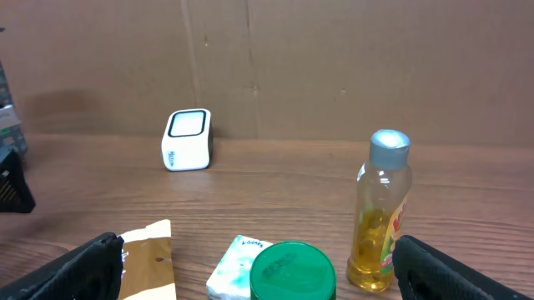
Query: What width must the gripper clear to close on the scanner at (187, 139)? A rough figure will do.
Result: About 10 centimetres.
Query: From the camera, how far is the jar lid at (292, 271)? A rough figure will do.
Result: About 21 centimetres.
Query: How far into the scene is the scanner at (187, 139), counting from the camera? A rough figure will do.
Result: About 52 centimetres.
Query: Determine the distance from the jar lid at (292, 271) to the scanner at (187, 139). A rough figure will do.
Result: About 37 centimetres.
